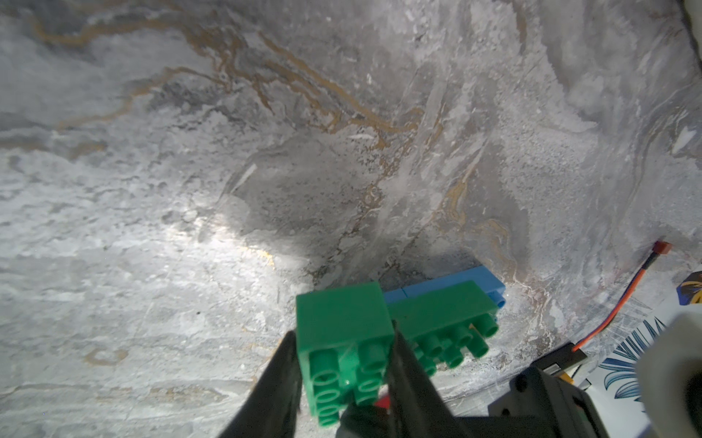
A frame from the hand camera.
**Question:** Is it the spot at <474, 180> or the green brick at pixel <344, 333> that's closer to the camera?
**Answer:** the green brick at pixel <344, 333>

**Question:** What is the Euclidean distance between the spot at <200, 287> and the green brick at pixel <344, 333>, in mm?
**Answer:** 68 mm

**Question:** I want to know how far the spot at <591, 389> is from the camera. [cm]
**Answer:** 47.6 cm

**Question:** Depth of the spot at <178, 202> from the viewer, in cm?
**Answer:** 8.9 cm

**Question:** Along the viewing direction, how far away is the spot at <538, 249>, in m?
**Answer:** 0.182 m

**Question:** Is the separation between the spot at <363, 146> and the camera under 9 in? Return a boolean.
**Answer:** true

